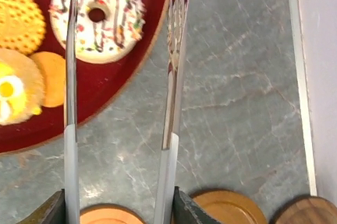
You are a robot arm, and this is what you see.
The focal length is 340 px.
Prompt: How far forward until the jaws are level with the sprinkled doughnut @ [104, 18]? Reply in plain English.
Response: To be level with the sprinkled doughnut @ [104, 18], the gripper must still advance 15.2 centimeters.

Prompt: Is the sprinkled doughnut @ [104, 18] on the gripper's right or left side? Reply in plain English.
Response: In the photo, the sprinkled doughnut @ [104, 18] is found to the left of the gripper.

